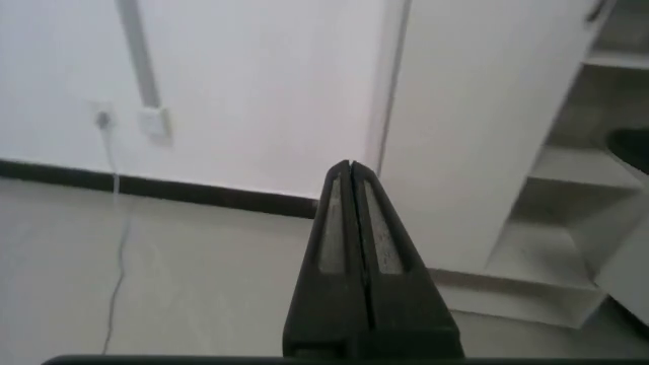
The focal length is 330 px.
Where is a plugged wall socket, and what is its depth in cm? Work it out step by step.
Location: (152, 116)
Edges: (154, 107), (154, 137)
Span in the image = 137 - 107 = 30 px
Real span ≈ 8.4 cm
Distance = focal length × real span / span in the image = 330 × 8.4 / 30 = 92.4 cm
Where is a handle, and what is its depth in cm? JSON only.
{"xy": [593, 15], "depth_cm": 43.5}
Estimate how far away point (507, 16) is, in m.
0.447
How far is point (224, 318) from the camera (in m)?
0.754
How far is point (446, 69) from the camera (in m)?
0.491
